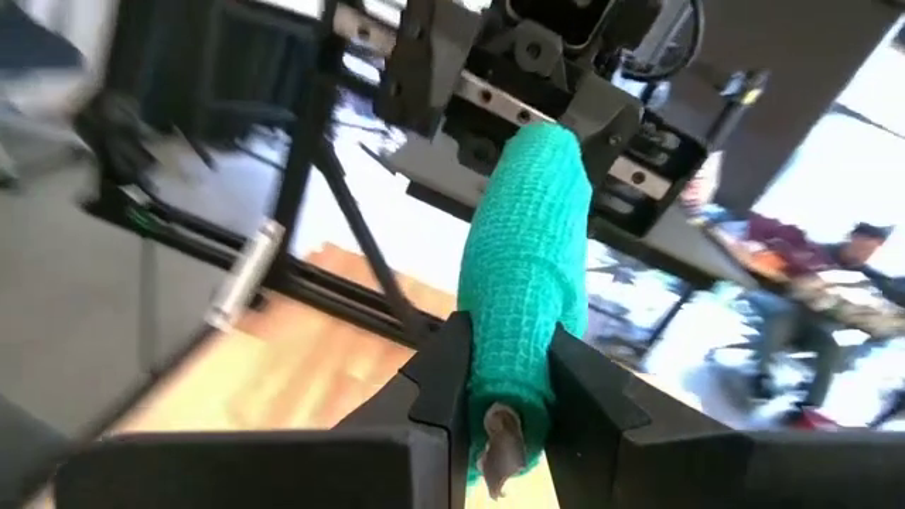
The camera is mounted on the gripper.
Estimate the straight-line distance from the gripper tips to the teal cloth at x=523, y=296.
0.7 in.

